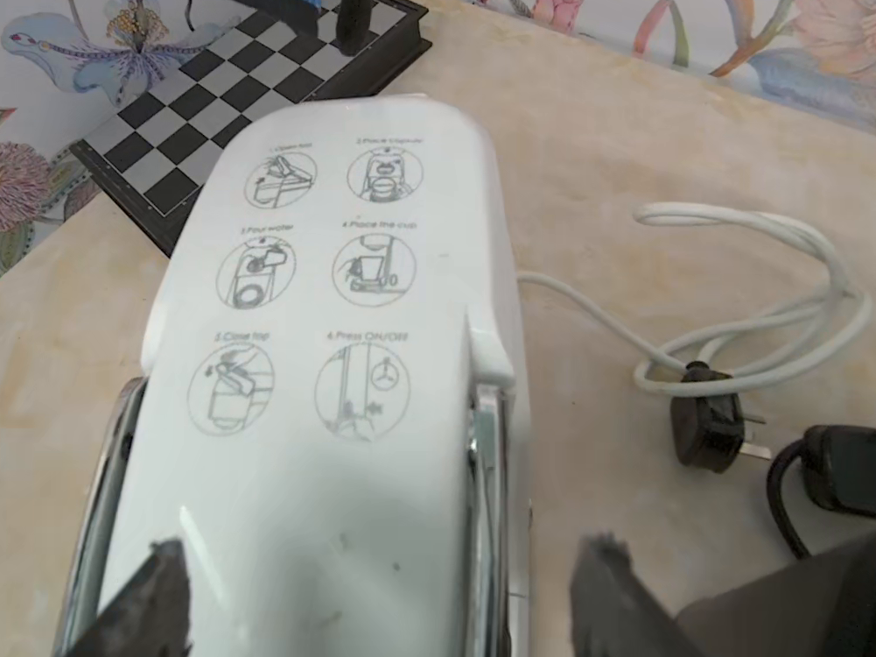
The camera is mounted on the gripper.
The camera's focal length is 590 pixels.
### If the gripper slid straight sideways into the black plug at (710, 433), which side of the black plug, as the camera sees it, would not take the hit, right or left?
Right.

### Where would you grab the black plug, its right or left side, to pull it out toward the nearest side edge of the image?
Right.

